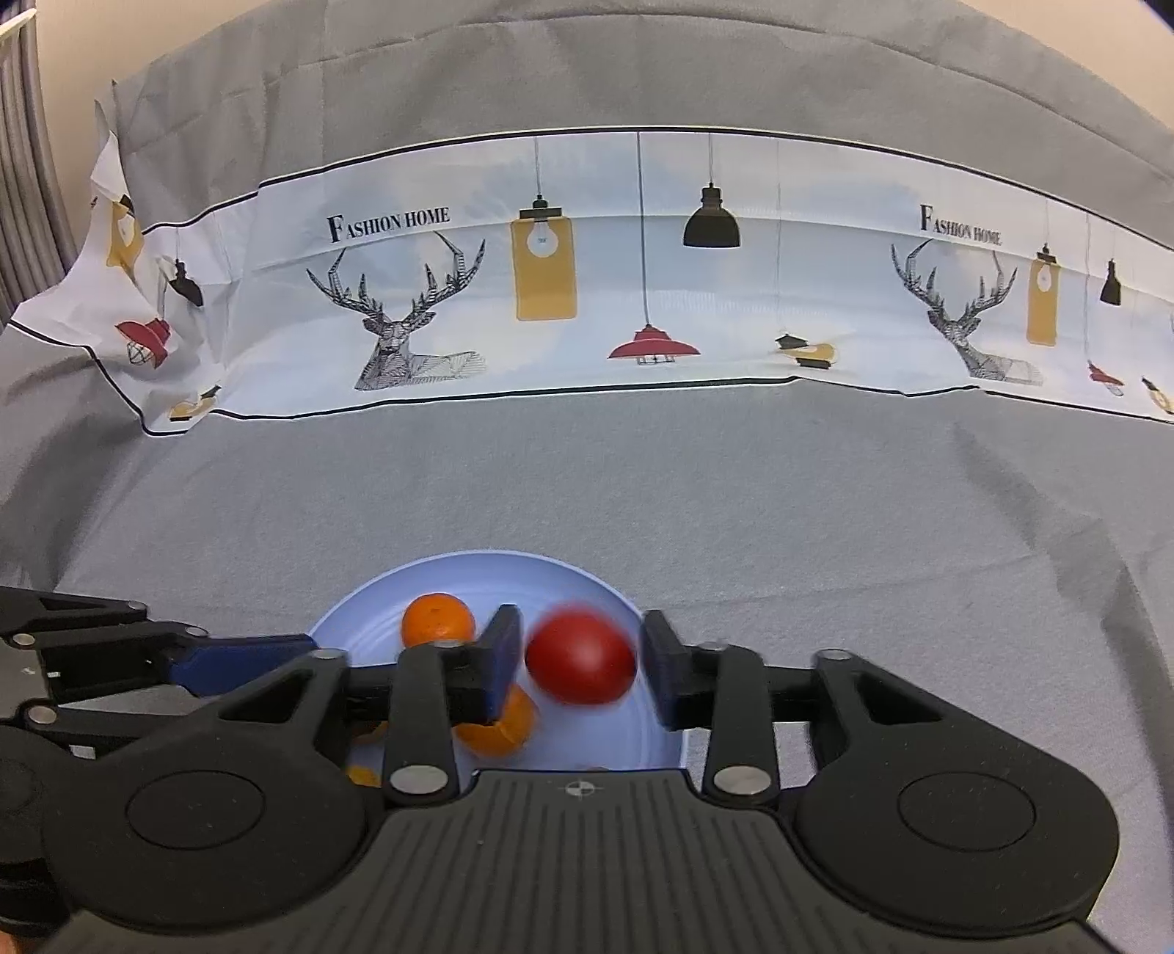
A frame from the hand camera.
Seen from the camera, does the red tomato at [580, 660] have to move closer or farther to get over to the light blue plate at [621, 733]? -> farther
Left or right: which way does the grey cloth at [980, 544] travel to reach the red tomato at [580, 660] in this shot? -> left
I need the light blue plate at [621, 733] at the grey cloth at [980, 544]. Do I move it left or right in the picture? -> right
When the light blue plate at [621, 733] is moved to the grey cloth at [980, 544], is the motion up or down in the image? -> up
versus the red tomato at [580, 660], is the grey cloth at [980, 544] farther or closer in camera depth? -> farther
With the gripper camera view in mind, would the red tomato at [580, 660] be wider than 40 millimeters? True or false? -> false
